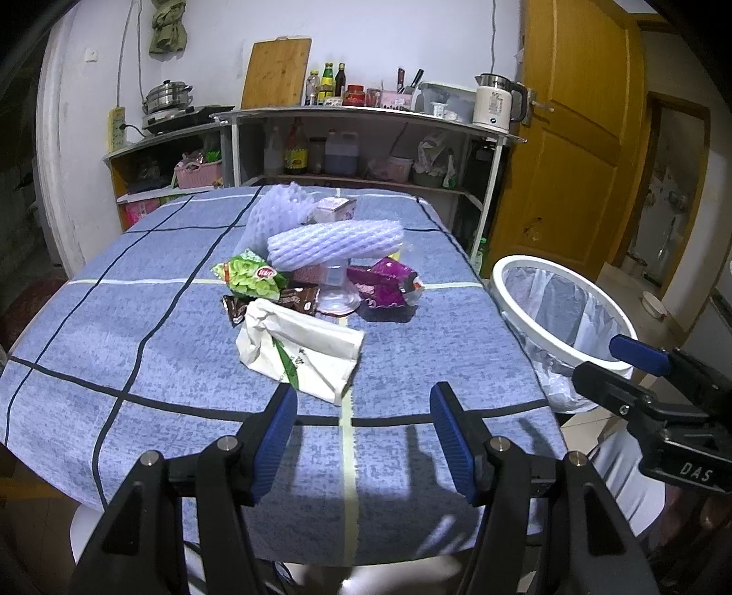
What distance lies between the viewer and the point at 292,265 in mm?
209

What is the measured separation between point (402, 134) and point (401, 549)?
4.933 feet

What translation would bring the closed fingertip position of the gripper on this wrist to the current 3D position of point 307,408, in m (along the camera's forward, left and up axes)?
(0.035, 0.033, -0.023)

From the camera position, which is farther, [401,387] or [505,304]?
[505,304]

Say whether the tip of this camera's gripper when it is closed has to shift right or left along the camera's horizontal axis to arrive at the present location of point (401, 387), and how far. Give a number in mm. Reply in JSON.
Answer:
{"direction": "right", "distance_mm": 27}

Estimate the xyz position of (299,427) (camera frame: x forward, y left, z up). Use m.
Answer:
(0.154, 0.037, -0.067)

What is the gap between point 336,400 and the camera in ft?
0.547

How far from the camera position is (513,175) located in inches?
38.96

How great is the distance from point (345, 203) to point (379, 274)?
0.158 metres

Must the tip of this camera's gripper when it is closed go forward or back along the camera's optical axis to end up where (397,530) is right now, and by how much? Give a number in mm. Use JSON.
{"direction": "back", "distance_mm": 20}

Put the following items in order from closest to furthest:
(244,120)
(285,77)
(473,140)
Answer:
(244,120) < (285,77) < (473,140)

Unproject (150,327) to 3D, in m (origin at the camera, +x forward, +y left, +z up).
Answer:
(0.204, 0.193, -0.012)

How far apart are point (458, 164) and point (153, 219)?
1.301 m

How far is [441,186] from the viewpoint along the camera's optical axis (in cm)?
120.3

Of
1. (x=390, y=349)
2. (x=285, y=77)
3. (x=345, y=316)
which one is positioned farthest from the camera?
(x=285, y=77)

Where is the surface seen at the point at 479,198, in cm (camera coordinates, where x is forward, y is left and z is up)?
(109.2, -51.8, 51.1)

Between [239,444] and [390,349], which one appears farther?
[390,349]

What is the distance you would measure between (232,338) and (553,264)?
1.513 ft

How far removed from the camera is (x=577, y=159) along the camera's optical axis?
0.870m

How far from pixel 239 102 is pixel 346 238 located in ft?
4.839

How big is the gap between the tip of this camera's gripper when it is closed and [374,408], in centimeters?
4.8

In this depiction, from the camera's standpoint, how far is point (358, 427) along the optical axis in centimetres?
15.8

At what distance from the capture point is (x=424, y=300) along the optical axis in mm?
271

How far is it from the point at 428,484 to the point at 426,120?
1084mm

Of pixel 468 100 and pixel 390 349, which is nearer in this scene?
pixel 390 349

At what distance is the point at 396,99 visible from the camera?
3.337 ft

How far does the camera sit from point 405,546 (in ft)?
0.337
